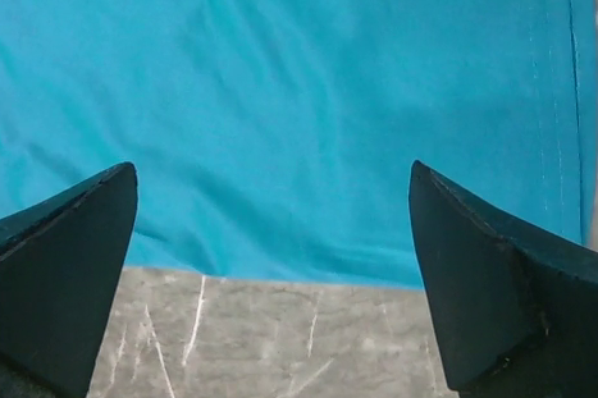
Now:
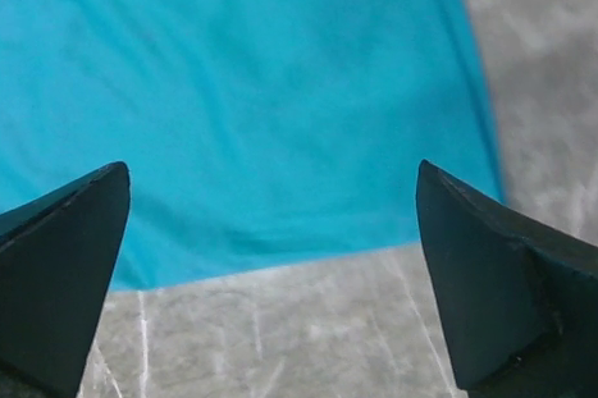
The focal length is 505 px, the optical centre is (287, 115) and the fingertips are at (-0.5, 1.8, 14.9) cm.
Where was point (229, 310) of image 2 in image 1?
[290, 308]
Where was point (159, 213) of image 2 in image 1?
[246, 214]
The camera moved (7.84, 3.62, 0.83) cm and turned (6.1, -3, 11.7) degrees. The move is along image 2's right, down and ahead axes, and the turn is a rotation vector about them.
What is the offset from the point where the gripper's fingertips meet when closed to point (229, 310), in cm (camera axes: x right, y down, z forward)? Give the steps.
In image 1: (290, 308)
Lens distortion: small
Without the rotation = (290, 308) rotated by (-6.1, 3, -11.7) degrees = (364, 365)
Parallax in x = 364 − 229 = 135 px
Pixels from centre = 364 − 287 = 77 px
Depth = (focal length × move right − pixels from centre × move ahead) / parallax = (505 × 7.84 − 77 × 0.83) / 135 = (3959.2 − 63.91) / 135 = 3895.29 / 135 = 28.9 cm
Right of the camera = (x − centre x) × depth / focal length = (229 − 287) × 28.9 / 505 = -3.3 cm
Down from the camera = (y − centre y) × depth / focal length = (310 − 115) × 28.9 / 505 = 11.2 cm
From the fingertips = (right, down, depth) − fingertips = (-3.3, 11.2, 28.9) − (-0.5, 1.8, 14.9) = (-2.8, 9.4, 14.0) cm
Would the fingertips close on that exact spot? no
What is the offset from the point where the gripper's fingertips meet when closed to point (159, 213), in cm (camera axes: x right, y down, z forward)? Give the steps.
In image 1: (246, 214)
Lens distortion: small
Without the rotation = (246, 214) rotated by (-6.1, 3, -11.7) degrees = (299, 274)
Parallax in x = 299 − 159 = 140 px
Pixels from centre = 299 − 287 = 12 px
Depth = (focal length × move right − pixels from centre × move ahead) / parallax = (505 × 7.84 − 12 × 0.83) / 140 = (3959.2 − 9.96) / 140 = 3949.24 / 140 = 28.2 cm
Right of the camera = (x − centre x) × depth / focal length = (159 − 287) × 28.2 / 505 = -7.1 cm
Down from the camera = (y − centre y) × depth / focal length = (213 − 115) × 28.2 / 505 = 5.5 cm
From the fingertips = (right, down, depth) − fingertips = (-7.1, 5.5, 28.2) − (-0.5, 1.8, 14.9) = (-6.6, 3.7, 13.3) cm
Would the fingertips close on that exact spot? no
